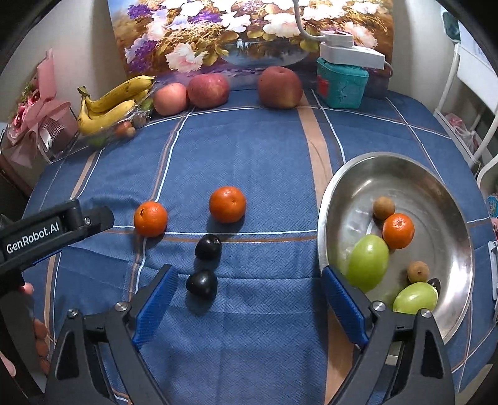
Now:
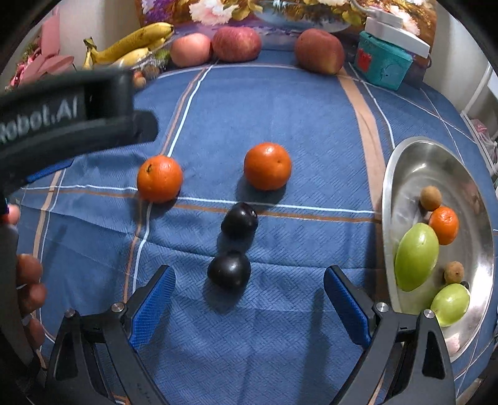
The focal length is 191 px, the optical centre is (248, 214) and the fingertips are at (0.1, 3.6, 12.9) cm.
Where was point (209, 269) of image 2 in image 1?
[187, 282]
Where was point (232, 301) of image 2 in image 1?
[205, 306]
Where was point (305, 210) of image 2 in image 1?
[259, 235]
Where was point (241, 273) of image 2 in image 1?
[209, 285]
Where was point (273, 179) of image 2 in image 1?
[230, 214]
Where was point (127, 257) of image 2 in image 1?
[130, 279]
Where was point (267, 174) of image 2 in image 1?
[225, 212]
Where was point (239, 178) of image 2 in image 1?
[209, 215]
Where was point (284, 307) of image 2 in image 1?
[245, 311]
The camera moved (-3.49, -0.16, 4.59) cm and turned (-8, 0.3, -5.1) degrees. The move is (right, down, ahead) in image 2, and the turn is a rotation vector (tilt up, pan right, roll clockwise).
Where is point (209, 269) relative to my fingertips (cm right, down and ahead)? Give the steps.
Same point in image 1: (187, 282)
Lens distortion: too large to triangulate
Depth ≈ 12.0 cm
Right of the camera ≈ -2.5 cm
Down from the camera ≈ 3.6 cm
Offset = (right, down, depth) - fingertips = (-2.5, 3.6, 12.0) - (0.1, 3.6, 12.9) = (-2.6, 0.0, -0.9) cm
Is that point where the fingertips would close? maybe
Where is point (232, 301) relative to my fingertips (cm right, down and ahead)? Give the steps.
Same point in image 1: (205, 306)
Lens distortion: too large to triangulate
Depth ≈ 12.4 cm
Right of the camera ≈ -1.1 cm
Down from the camera ≈ 6.1 cm
Offset = (right, down, depth) - fingertips = (-1.1, 6.1, 12.4) - (0.1, 3.6, 12.9) = (-1.2, 2.5, -0.5) cm
Is that point where the fingertips would close? no
